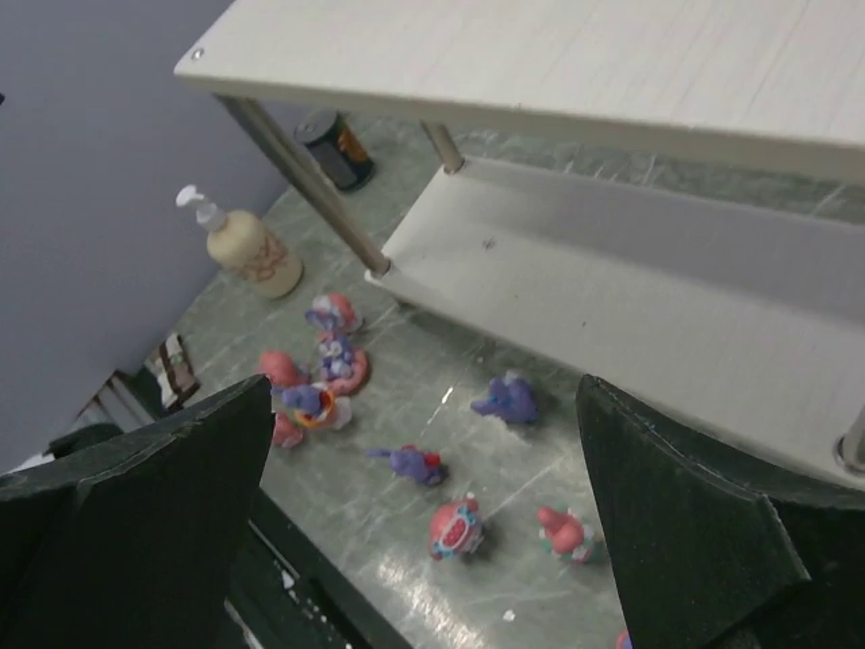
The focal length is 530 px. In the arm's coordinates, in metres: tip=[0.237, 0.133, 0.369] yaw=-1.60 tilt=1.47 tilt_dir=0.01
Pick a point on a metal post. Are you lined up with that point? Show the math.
Metal post: at (292, 162)
Spot straight below the gripper: (624, 574)
Gap right in the image ≈ -0.193 m
Gap up in the image ≈ 0.311 m
Image right, in the arm's axes = (cos(yaw), sin(yaw)) = (cos(-1.60), sin(-1.60)) = (-0.029, -1.000)
Image up, in the arm's axes = (-sin(yaw), cos(yaw)) = (1.000, -0.029)
Move = gap right × image right + gap up × image up = -0.193 × (-0.029, -1.000) + 0.311 × (1.000, -0.029) = (0.317, 0.184) m
New position = tip + move = (0.237, 0.133) + (0.317, 0.184) = (0.554, 0.317) m
Length of the move = √(0.317² + 0.184²) = 0.367 m
Lined up (within 0.02 m)? 0.367 ≥ 0.02, so no
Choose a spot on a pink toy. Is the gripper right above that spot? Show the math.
Pink toy: at (454, 526)
Spot straight below the gripper: (624, 574)
Gap right in the image ≈ -0.122 m
Gap up in the image ≈ 0.036 m
Image right, in the arm's axes = (cos(yaw), sin(yaw)) = (cos(-1.60), sin(-1.60)) = (-0.029, -1.000)
Image up, in the arm's axes = (-sin(yaw), cos(yaw)) = (1.000, -0.029)
Move = gap right × image right + gap up × image up = -0.122 × (-0.029, -1.000) + 0.036 × (1.000, -0.029) = (0.040, 0.121) m
New position = tip + move = (0.237, 0.133) + (0.040, 0.121) = (0.277, 0.254) m
Length of the move = √(0.040² + 0.121²) = 0.127 m
Lined up (within 0.02 m)? 0.127 ≥ 0.02, so no
